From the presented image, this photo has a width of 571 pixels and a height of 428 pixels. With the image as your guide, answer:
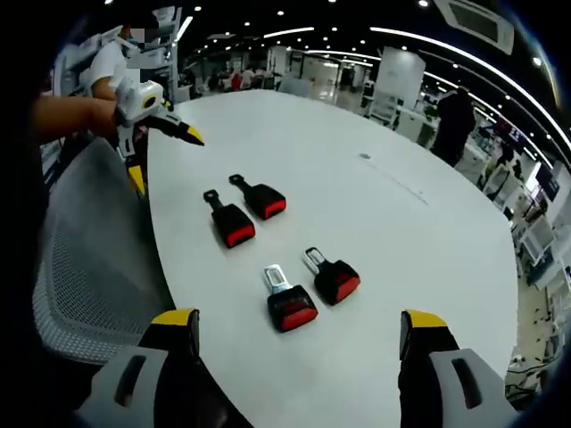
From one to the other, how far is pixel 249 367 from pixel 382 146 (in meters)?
0.793

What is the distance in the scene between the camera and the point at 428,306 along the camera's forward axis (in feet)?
0.769

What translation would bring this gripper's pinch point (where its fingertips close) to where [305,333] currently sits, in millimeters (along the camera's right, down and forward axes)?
(14, 78, 81)

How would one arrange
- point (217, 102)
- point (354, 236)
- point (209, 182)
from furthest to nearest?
point (217, 102) > point (209, 182) > point (354, 236)

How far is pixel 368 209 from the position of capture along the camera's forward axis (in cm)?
37.5

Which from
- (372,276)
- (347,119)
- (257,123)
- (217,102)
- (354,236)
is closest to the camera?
(372,276)

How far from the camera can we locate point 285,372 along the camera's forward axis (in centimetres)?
17.1

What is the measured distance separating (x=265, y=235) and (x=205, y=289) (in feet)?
0.417

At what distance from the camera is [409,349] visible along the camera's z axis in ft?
0.208

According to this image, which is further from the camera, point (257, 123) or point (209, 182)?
point (257, 123)

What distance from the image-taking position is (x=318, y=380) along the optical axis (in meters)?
0.165

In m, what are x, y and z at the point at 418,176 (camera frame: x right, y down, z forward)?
(0.440, -0.159, 0.535)

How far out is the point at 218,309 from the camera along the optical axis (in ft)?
0.706

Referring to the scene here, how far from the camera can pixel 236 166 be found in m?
0.439

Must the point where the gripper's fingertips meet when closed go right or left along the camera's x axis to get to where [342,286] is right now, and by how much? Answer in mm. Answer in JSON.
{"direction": "right", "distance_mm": 62}

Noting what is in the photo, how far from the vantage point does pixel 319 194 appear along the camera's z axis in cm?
39.1

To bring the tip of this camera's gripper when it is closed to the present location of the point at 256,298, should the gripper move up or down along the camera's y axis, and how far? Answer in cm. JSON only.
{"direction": "down", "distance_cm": 3.9}

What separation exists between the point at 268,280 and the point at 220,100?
127.1 cm

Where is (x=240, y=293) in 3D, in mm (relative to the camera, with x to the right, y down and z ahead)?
(-68, 96, 235)

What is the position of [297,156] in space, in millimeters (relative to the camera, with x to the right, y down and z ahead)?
(17, -179, 496)

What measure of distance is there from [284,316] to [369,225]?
0.788 ft

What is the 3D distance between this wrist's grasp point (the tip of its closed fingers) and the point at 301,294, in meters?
0.096

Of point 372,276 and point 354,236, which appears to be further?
point 354,236

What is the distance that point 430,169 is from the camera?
1.980ft

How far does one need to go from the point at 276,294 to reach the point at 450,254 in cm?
39.1

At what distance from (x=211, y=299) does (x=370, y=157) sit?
59.0 centimetres
